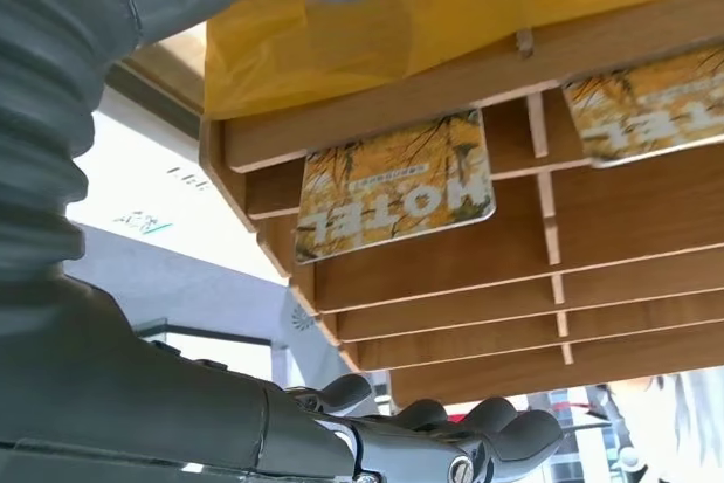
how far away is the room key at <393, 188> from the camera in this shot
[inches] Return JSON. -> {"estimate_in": 5.4}
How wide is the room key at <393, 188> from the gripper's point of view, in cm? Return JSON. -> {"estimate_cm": 5.5}
